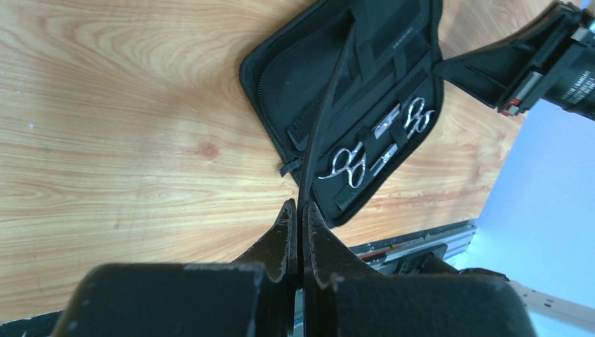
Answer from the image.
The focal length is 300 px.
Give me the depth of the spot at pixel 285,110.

23.2 cm

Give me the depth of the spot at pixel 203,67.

19.1 cm

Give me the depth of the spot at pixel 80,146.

16.5 cm

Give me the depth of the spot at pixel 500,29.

44.0 cm

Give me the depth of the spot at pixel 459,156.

52.7 cm

